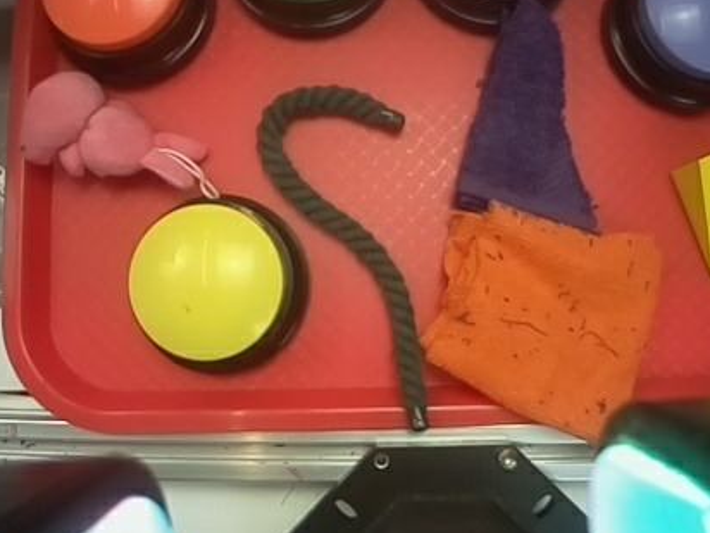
The camera sees the point at column 364, row 359 at a depth of 11 inches.
The point at column 316, row 31 has a depth from the camera of 11 inches.
Relative to the camera, the point at column 683, row 97 sits at a depth of 11 inches.
From the point at column 33, row 351 to the point at column 162, row 225 it is 4 inches.
Measured from the camera, the point at column 460, row 180 is 11 inches away.
Relative to the camera, the point at column 162, row 225 sits at a depth of 10 inches.
The point at column 636, row 273 sits 10 inches from the camera.
